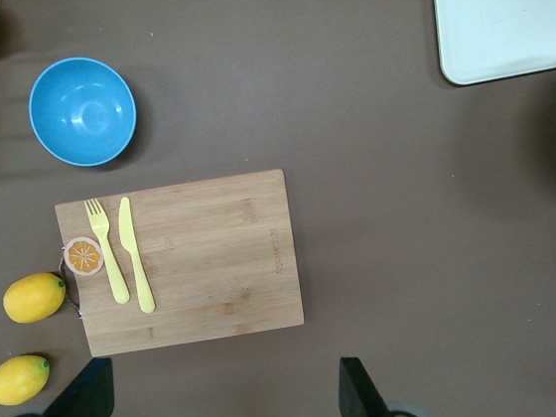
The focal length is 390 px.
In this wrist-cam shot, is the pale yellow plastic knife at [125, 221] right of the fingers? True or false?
false

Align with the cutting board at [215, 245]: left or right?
left

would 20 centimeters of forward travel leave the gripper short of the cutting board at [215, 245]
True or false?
true

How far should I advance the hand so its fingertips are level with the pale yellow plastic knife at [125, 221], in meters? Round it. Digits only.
0.39

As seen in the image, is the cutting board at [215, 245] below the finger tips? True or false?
false

